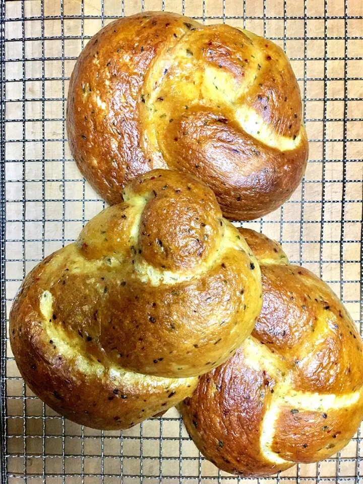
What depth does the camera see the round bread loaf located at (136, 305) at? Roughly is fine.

28cm

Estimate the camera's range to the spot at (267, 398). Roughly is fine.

32cm

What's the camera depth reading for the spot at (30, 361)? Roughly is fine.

31cm

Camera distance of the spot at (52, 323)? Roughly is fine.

31cm

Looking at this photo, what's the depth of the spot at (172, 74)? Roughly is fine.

33cm

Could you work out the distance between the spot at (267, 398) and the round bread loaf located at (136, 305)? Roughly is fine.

10cm

